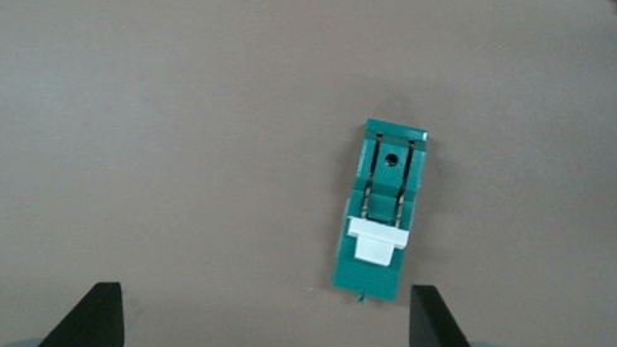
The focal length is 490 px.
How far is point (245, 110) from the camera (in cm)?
38.7
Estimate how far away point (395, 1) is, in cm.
39.0
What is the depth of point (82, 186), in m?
0.39
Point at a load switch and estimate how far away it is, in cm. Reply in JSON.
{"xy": [382, 210], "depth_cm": 32.5}
